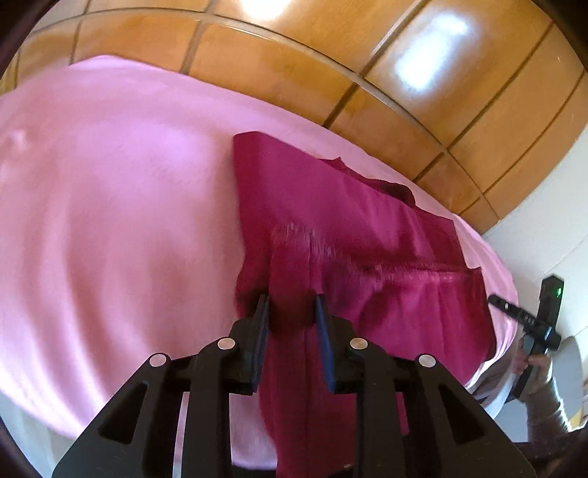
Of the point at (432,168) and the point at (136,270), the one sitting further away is the point at (432,168).
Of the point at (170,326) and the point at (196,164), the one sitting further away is the point at (196,164).
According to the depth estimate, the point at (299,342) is 4.7 in from the camera.
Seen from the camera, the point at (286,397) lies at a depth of 4.1 in.
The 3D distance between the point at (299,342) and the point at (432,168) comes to 29.8 in.
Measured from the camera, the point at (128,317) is 4.0 in away.
